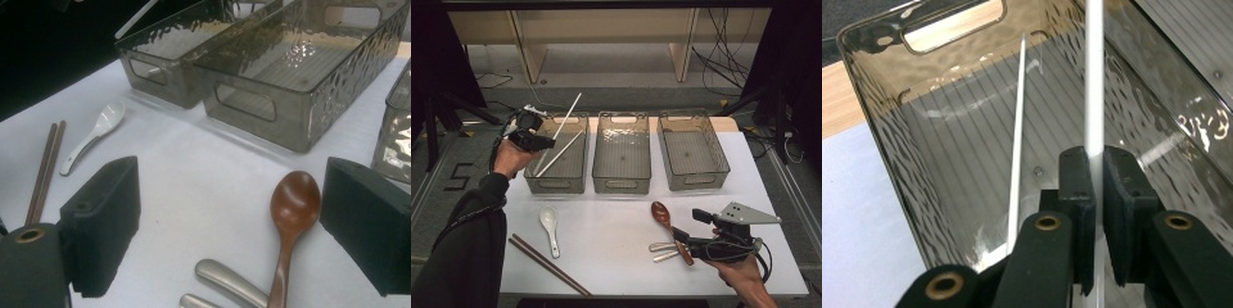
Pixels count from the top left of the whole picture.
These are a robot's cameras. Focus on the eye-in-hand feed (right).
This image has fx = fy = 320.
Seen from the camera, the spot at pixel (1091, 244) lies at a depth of seven centimetres.
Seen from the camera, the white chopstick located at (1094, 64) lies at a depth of nine centimetres.
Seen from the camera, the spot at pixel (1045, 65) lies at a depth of twenty-eight centimetres.
